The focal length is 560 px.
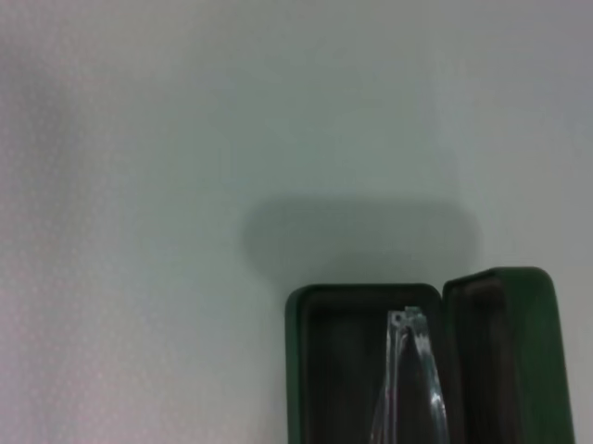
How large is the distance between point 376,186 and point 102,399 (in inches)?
5.93

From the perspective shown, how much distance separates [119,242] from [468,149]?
0.589ft

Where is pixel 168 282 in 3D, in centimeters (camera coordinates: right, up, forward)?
(-5.5, -2.4, 22.8)

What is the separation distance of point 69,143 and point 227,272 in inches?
3.21

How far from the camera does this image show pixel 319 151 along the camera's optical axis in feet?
0.866

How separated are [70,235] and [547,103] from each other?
259mm

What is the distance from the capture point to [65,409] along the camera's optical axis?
20.6cm

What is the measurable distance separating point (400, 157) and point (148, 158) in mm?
121

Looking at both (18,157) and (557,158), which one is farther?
(557,158)

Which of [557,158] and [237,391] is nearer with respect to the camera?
[237,391]

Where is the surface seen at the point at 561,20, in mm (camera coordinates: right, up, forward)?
(153, 121, 336)

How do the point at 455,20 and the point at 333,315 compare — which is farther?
the point at 455,20

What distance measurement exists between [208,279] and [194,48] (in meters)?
0.104

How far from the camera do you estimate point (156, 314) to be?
22.4cm

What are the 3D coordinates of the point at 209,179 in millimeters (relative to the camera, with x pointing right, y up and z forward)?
(-40, 19, 243)

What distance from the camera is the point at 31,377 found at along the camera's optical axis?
8.05 inches

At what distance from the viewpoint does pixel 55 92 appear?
8.98 inches

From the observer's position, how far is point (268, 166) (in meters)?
0.253

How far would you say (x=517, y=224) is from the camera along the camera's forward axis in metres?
0.294

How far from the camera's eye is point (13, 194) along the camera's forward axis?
0.215 metres

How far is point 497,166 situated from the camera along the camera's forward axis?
11.71 inches
